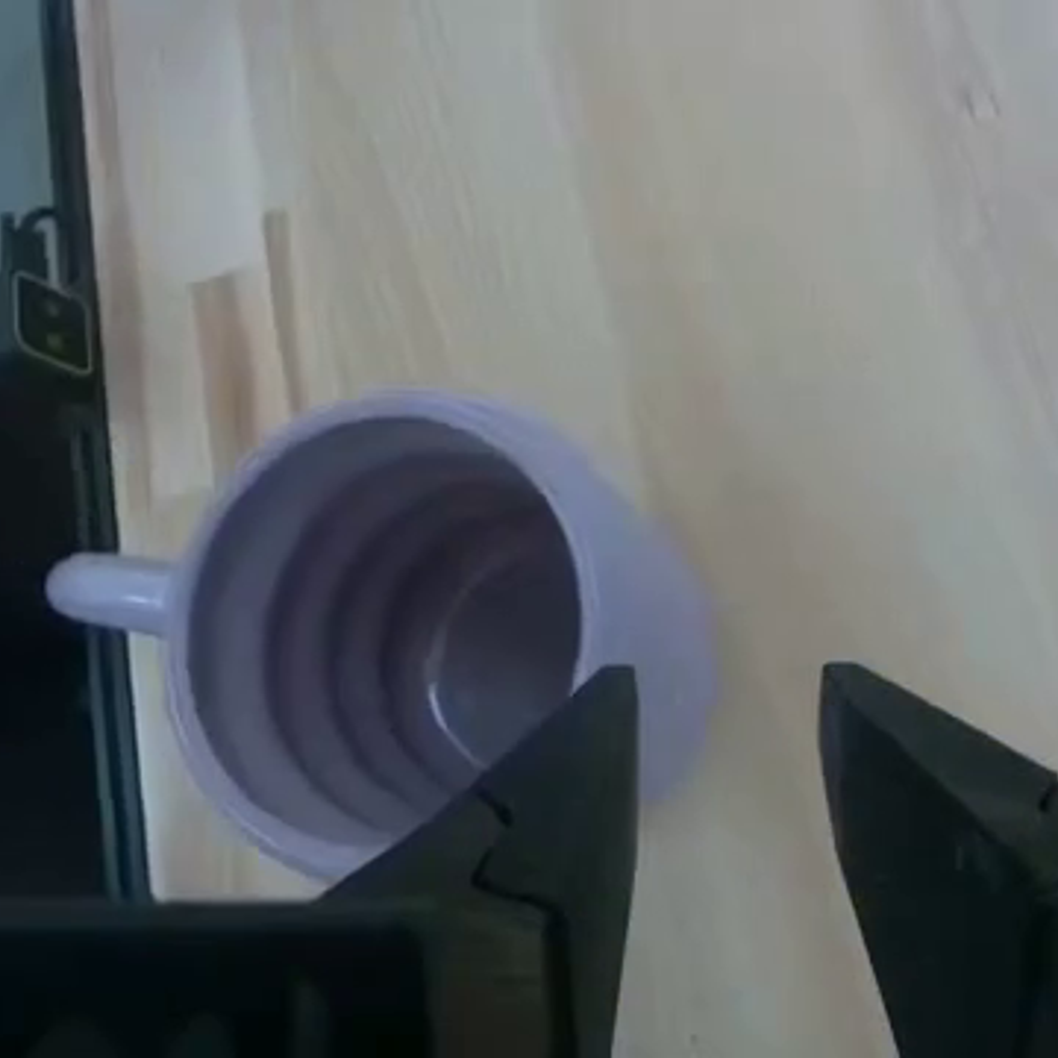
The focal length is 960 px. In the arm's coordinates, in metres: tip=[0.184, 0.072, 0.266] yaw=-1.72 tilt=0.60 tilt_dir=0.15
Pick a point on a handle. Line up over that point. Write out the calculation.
Handle: pixel (110, 589)
Going straight down, the gripper lands at: (789, 720)
Offset right in the image ≈ -0.117 m
Offset up in the image ≈ 0.021 m
Image right, in the arm's axes = (cos(yaw), sin(yaw)) = (cos(-1.72), sin(-1.72)) = (-0.149, -0.989)
Image up, in the arm's axes = (-sin(yaw), cos(yaw)) = (0.989, -0.149)
Move = offset right × image right + offset up × image up = -0.117 × (-0.149, -0.989) + 0.021 × (0.989, -0.149) = (0.038, 0.113) m
New position = tip + move = (0.184, 0.072) + (0.038, 0.113) = (0.222, 0.185) m
Length of the move = √(0.038² + 0.113²) = 0.119 m
Lined up before moving (within 0.02 m)? 0.119 ≥ 0.02, so no
